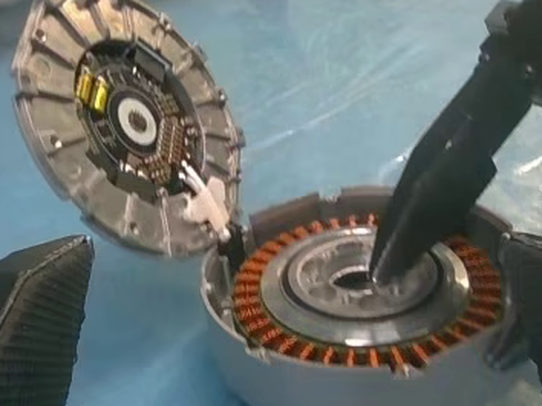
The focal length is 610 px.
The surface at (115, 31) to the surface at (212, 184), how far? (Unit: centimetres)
~5.6 centimetres.
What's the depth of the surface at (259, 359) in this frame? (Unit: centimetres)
~15.4 centimetres.
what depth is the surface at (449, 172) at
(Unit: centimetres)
~16.9 centimetres.
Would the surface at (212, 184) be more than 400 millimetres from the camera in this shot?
No.
